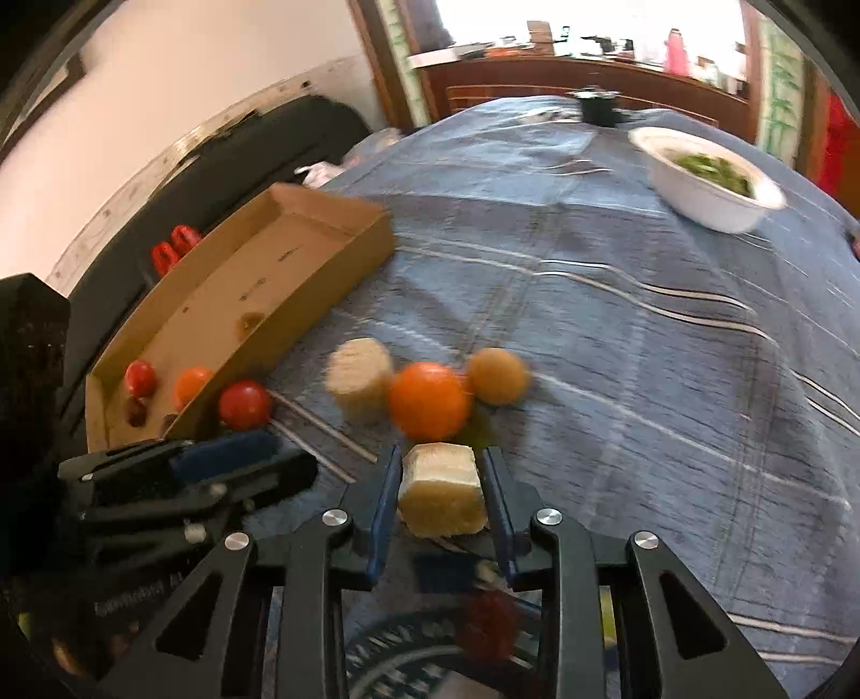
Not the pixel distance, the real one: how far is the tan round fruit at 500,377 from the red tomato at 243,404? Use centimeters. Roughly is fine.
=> Approx. 13 cm.
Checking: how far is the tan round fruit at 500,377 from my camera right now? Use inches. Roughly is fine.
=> Approx. 5 in.
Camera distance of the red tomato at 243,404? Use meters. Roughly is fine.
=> Approx. 0.16 m.
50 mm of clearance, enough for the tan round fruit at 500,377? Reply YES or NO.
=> YES.
